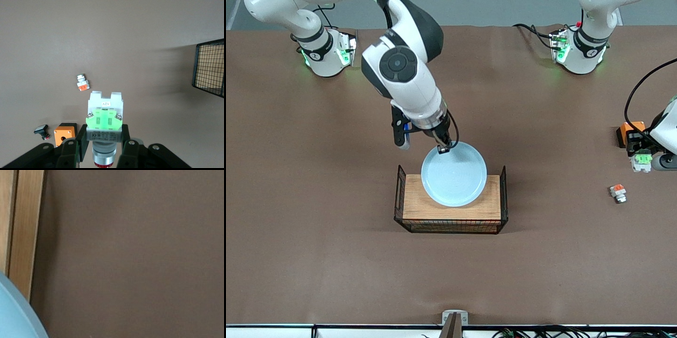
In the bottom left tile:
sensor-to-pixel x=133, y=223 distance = 15.2 in
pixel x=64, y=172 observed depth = 14.5 in
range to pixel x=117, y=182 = 14.8 in
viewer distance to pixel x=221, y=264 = 15.9 in
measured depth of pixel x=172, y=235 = 15.5 in
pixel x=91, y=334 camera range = 16.3 in
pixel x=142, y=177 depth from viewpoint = 14.8 in
